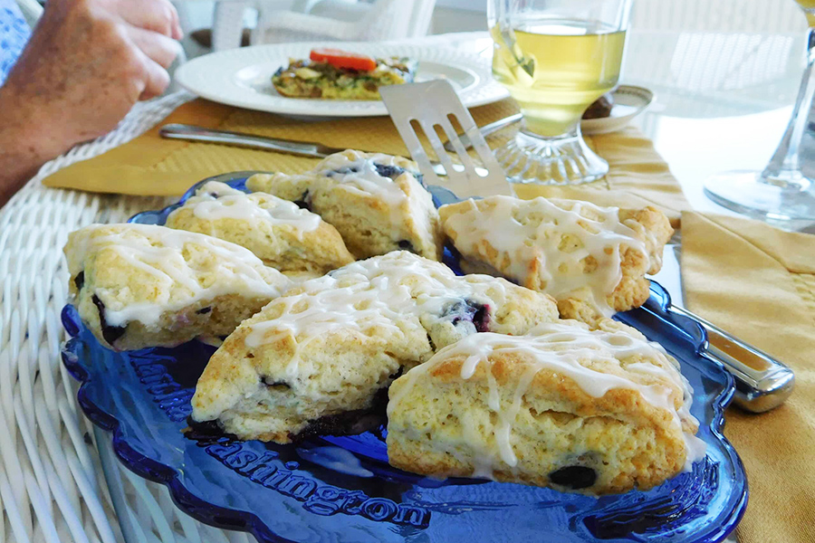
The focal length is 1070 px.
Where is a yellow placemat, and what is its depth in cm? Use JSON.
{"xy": [365, 135], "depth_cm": 71.8}
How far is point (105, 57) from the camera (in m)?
0.719
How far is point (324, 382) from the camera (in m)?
0.430
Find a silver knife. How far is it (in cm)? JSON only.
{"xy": [262, 142], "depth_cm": 67.9}
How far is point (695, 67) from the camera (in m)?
0.895
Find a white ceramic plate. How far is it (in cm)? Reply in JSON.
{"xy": [263, 61], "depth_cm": 83.3}
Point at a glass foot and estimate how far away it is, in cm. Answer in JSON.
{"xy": [551, 159], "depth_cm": 66.8}
